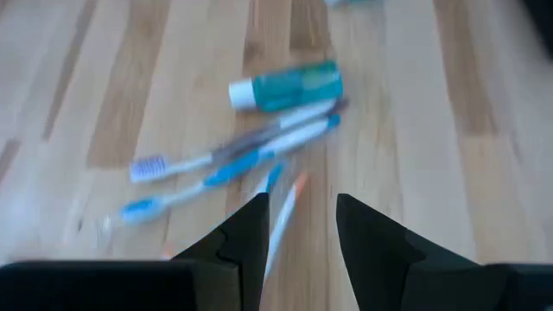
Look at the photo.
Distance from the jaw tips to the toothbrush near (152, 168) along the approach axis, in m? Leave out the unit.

0.104

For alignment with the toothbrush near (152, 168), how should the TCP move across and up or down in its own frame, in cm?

10.7 left and 2.9 down

